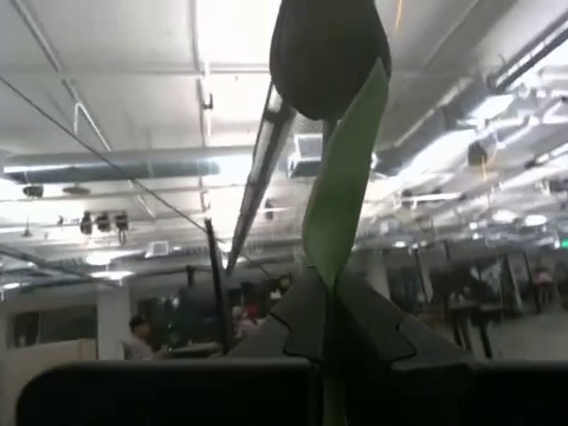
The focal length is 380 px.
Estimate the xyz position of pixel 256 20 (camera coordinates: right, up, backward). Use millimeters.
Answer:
(-190, 1320, -2637)

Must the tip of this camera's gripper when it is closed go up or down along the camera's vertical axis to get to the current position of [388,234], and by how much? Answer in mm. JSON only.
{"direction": "down", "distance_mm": 273}

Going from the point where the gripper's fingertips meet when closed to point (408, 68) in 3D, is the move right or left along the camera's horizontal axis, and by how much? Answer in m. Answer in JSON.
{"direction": "right", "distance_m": 1.075}

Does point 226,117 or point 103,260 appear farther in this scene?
point 103,260

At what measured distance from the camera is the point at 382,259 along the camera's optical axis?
4933 millimetres

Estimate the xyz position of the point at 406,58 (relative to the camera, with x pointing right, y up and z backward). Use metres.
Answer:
(1.029, 1.297, -3.206)

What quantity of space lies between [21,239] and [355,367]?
19.373ft

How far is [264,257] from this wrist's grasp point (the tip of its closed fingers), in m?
5.117

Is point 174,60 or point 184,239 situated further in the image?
point 184,239

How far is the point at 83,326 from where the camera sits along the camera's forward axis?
498.7cm

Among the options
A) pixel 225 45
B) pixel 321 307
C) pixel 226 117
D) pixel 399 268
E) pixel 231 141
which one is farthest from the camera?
pixel 399 268

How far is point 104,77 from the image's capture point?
3.041 m

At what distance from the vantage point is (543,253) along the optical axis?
509.0cm

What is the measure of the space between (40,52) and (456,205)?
16.240ft

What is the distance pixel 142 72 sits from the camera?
302.9 cm

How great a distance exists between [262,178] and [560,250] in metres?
4.444

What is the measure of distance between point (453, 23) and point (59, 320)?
5.470 m

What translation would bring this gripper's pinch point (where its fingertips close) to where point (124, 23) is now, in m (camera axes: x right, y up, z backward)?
(-1.079, 1.293, -2.471)

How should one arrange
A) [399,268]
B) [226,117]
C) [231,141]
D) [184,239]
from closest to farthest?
[226,117]
[231,141]
[399,268]
[184,239]

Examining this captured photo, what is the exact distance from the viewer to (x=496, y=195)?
5.273 m

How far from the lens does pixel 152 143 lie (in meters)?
3.973

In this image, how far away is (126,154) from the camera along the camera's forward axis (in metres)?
3.536

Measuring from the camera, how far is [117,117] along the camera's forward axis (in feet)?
11.594

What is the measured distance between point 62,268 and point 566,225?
6940mm

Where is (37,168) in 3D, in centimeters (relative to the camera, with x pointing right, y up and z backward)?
(-212.9, 38.3, -332.2)

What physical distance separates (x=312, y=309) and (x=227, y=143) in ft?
13.556

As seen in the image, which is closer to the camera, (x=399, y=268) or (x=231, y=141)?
(x=231, y=141)
